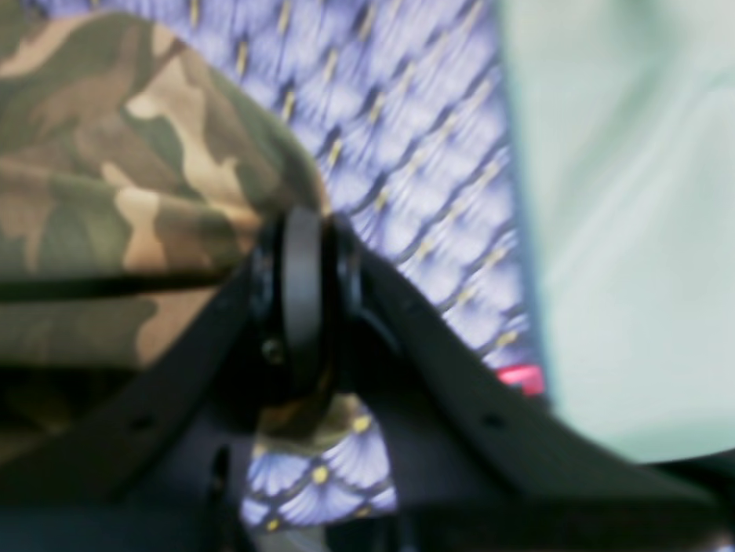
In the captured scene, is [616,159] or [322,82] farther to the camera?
[616,159]

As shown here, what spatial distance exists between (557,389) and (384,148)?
5.58 inches

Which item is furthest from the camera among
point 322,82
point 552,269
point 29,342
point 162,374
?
point 552,269

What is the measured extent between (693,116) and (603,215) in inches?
3.78

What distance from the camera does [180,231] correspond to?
0.135 meters

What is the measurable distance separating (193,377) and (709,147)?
325 mm

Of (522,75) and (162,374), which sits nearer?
(162,374)

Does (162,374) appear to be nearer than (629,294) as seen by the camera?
Yes

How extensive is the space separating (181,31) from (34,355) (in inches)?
5.49

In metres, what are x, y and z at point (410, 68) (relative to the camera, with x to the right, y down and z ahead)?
(0.019, -0.096, 0.201)

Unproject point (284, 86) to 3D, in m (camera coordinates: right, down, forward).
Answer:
(-0.036, -0.082, 0.183)

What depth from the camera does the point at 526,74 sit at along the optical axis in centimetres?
22.8

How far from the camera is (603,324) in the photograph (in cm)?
23.4

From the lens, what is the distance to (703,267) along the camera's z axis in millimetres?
266

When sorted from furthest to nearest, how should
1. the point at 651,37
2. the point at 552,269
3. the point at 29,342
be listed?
the point at 651,37 > the point at 552,269 > the point at 29,342

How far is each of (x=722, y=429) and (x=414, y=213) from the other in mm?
219

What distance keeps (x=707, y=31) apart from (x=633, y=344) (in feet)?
0.652

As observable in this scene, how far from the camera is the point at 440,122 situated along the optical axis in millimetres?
205

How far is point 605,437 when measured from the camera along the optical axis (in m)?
0.227

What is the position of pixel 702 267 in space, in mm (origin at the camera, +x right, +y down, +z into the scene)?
(190, -5, 265)

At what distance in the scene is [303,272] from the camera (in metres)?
0.094

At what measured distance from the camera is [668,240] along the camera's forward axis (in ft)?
0.844

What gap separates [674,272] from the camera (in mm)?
257
